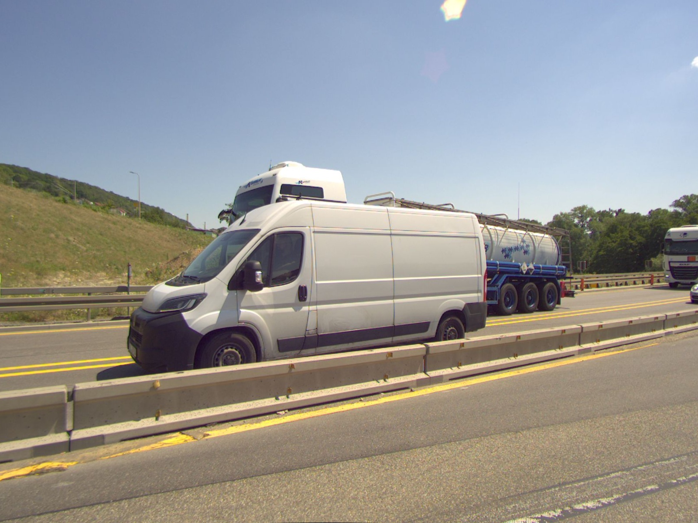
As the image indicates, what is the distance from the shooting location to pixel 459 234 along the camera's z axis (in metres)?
7.78

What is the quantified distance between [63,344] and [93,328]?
205cm

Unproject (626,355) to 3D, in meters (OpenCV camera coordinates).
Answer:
(4.79, 1.57, 7.64)

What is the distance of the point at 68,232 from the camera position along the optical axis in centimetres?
3275

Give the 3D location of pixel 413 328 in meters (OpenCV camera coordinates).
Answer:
(1.06, 1.06, 7.10)

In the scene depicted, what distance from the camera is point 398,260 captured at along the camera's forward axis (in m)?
6.85

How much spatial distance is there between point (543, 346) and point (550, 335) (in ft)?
1.04

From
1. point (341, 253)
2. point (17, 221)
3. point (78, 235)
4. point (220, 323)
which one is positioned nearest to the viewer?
point (220, 323)

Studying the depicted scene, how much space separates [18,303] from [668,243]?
1433 inches

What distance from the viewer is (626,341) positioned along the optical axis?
29.2 feet

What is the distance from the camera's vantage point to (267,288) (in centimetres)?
556

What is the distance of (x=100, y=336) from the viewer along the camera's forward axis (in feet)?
27.4

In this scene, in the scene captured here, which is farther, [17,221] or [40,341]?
[17,221]

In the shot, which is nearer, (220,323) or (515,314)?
(220,323)

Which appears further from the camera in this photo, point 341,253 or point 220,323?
point 341,253

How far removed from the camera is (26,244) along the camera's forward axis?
2328 centimetres

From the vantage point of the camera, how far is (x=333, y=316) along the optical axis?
6.08 meters

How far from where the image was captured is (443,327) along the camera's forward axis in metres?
7.50

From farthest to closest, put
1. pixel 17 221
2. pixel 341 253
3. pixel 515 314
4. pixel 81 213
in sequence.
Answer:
pixel 81 213, pixel 17 221, pixel 515 314, pixel 341 253

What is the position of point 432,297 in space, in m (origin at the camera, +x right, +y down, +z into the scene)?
(1.40, 0.59, 7.28)

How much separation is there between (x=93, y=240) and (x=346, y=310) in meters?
36.7

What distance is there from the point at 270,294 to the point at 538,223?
12.9 m

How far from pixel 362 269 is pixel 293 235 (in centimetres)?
121
